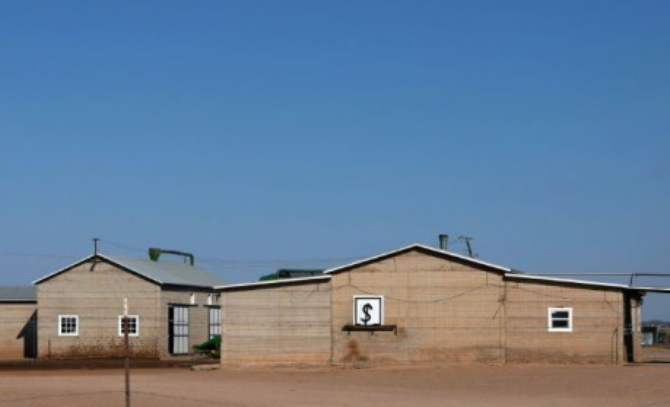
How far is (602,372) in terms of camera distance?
35949 millimetres

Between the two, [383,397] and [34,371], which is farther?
[34,371]

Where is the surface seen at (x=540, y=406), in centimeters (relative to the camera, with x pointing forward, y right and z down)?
(2630, 468, 461)

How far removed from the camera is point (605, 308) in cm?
3931

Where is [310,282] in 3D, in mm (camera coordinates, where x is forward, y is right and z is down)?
(41083, -873, 2777)

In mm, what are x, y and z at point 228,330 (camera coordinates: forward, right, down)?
(41683, -3805, 4537)

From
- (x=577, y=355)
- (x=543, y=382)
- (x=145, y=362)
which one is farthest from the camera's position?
(x=145, y=362)

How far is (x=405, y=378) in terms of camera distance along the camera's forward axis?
1421 inches

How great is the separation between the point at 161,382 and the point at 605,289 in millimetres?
15457

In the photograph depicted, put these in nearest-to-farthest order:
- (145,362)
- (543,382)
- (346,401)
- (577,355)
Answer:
(346,401) → (543,382) → (577,355) → (145,362)

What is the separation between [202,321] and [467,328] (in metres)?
21.7

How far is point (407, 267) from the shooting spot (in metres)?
40.7

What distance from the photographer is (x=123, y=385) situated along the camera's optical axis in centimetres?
3135

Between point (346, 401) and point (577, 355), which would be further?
point (577, 355)

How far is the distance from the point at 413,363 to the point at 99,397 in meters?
15.7

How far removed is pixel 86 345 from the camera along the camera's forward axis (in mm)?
52742

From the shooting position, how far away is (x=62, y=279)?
5335cm

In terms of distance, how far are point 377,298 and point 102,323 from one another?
55.9 feet

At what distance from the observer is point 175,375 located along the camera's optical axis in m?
38.4

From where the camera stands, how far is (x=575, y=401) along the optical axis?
90.5ft

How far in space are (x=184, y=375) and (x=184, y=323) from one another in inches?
699

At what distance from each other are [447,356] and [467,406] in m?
14.1

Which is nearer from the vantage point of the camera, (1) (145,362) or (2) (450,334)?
(2) (450,334)
